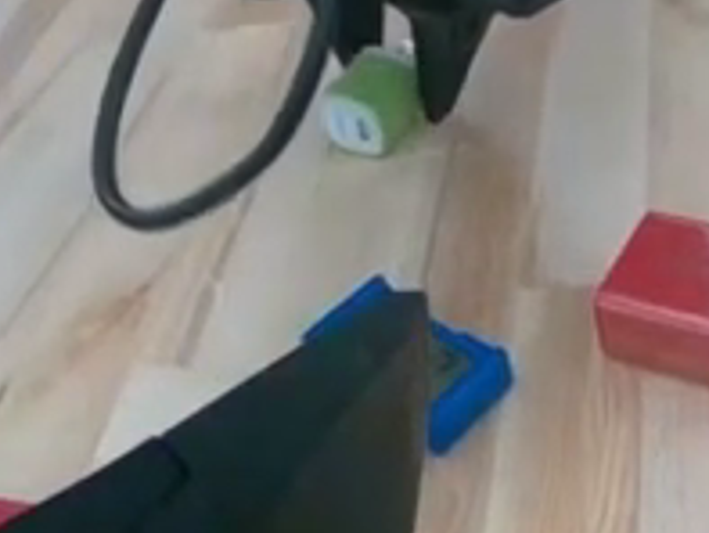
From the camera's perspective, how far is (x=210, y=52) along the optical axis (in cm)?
58.7

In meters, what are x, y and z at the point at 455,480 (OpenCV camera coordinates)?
(0.032, 0.065, 0.365)

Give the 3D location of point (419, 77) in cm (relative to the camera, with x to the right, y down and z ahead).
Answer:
(2.7, -7.7, 47.4)

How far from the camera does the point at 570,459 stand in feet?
1.175

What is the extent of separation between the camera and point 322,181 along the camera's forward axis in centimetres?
49.0

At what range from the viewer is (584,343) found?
39.0cm

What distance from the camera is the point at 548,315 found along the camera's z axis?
40.2 centimetres

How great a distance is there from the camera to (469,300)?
0.418 meters

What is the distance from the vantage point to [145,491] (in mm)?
72

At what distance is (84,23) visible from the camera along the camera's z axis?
639 millimetres

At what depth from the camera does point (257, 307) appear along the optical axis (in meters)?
0.445

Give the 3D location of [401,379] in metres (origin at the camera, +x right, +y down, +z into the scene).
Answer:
(0.004, 0.009, 0.092)
